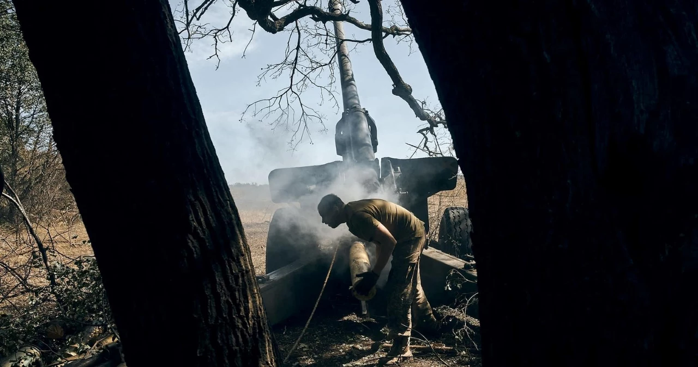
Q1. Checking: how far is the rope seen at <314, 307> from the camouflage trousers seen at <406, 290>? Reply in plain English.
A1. Close to 0.75m.

